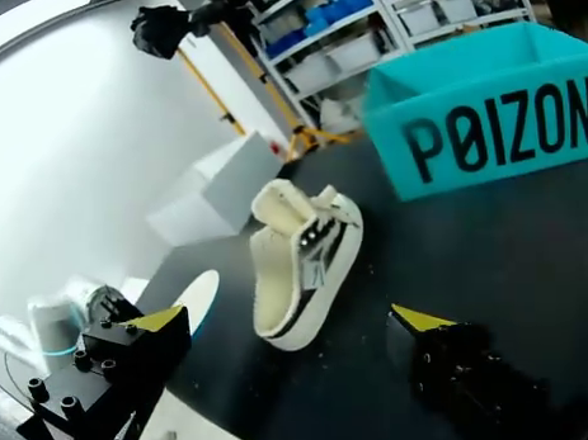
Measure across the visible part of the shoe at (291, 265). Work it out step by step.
Actual size ≈ 12.8 cm
Endpoints: (254, 263), (348, 269)
Size in pixels = √((348 - 254)² + (269 - 263)²) = 94 px
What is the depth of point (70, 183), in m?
1.235
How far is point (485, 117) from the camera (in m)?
0.249
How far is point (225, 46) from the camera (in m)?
2.003
